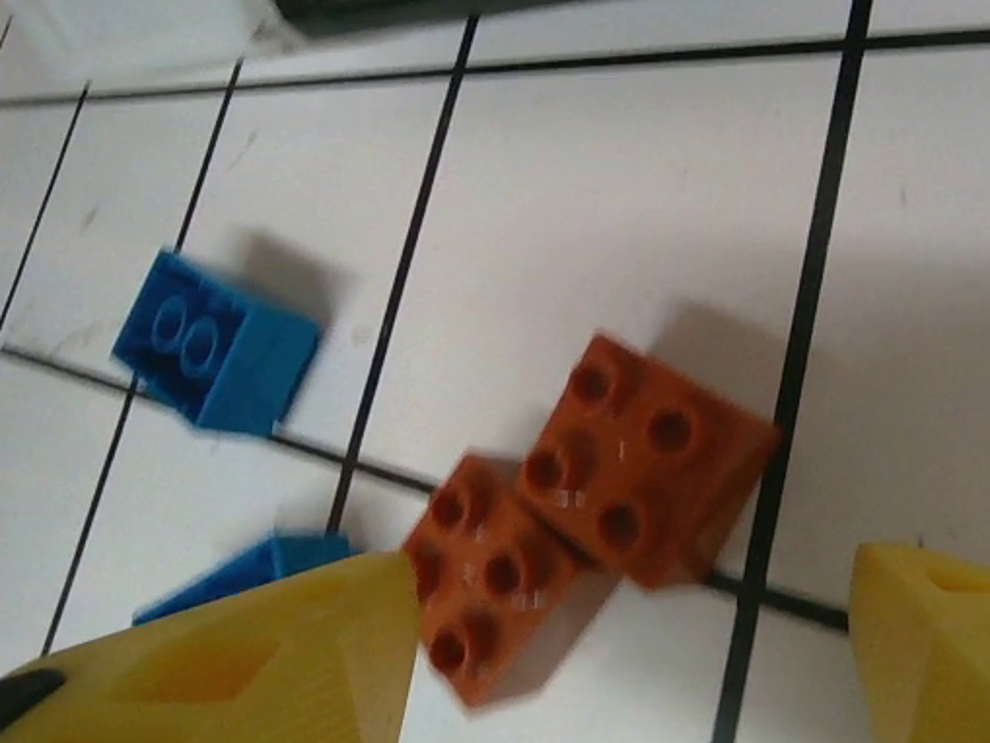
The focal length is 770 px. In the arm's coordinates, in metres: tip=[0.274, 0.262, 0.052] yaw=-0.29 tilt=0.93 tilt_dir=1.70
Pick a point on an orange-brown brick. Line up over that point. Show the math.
Orange-brown brick: at (644, 465)
Going straight down, the gripper lands at: (750, 589)
Gap right in the picture ≈ -0.008 m
Gap up in the picture ≈ 0.019 m
Picture right, in the arm's axes = (cos(yaw), sin(yaw)) = (cos(-0.29), sin(-0.29)) = (0.958, -0.286)
Picture up, in the arm's axes = (-sin(yaw), cos(yaw)) = (0.286, 0.958)
Move = gap right × picture right + gap up × picture up = -0.008 × (0.958, -0.286) + 0.019 × (0.286, 0.958) = (-0.002, 0.020) m
New position = tip + move = (0.274, 0.262) + (-0.002, 0.020) = (0.272, 0.282) m
Length of the move = √((-0.002)² + 0.020²) = 0.02010 m
Lined up before moving (within 0.02 m)? 0.02010 ≥ 0.02, so no
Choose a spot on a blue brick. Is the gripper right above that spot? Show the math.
Blue brick: at (226, 356)
Going straight down, the gripper lands at: (750, 589)
Gap right in the picture ≈ -0.117 m
Gap up in the picture ≈ 0.054 m
Picture right, in the arm's axes = (cos(yaw), sin(yaw)) = (cos(-0.29), sin(-0.29)) = (0.958, -0.286)
Picture up, in the arm's axes = (-sin(yaw), cos(yaw)) = (0.286, 0.958)
Move = gap right × picture right + gap up × picture up = -0.117 × (0.958, -0.286) + 0.054 × (0.286, 0.958) = (-0.097, 0.085) m
New position = tip + move = (0.274, 0.262) + (-0.097, 0.085) = (0.177, 0.347) m
Length of the move = √((-0.097)² + 0.085²) = 0.129 m
Lined up (within 0.02 m)? 0.129 ≥ 0.02, so no
